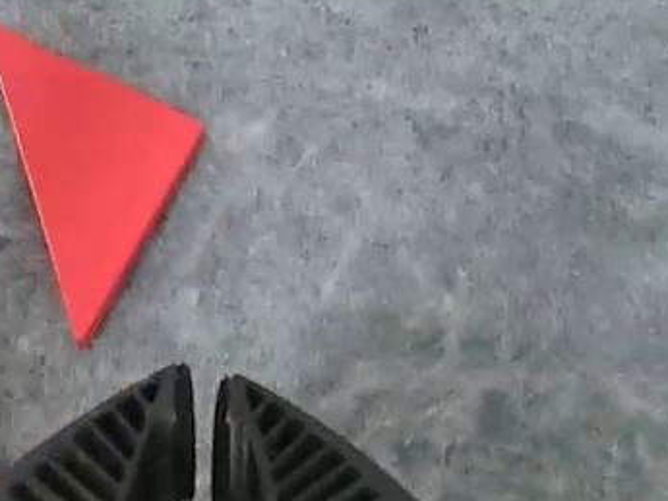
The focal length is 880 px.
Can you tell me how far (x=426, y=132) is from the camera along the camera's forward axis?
254mm

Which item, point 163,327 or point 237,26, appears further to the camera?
point 237,26

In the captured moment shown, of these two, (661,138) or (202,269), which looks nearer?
(202,269)

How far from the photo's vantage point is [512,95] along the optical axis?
0.264 metres

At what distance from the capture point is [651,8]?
0.283m

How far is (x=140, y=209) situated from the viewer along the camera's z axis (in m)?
0.223

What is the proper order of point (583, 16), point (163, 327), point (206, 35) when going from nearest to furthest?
point (163, 327)
point (206, 35)
point (583, 16)

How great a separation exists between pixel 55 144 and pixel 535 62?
142 millimetres

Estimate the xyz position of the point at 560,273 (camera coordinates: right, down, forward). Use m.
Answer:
(0.060, 0.006, 0.245)

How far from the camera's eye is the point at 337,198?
0.242 meters

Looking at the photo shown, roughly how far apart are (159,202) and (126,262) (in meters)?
0.018

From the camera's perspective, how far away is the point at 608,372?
0.237 metres

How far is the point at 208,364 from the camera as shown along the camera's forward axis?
0.722ft

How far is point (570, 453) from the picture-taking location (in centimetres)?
22.7

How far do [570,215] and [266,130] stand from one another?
8.7 cm

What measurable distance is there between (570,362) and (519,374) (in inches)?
0.55

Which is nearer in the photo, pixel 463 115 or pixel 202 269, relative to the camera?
pixel 202 269

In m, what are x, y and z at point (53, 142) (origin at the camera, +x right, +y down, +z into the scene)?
(-0.073, -0.029, 0.224)

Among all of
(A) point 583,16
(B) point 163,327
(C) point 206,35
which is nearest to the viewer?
(B) point 163,327

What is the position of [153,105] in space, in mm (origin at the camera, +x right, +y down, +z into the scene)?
(-48, -39, 233)

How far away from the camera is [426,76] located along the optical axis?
26.1cm
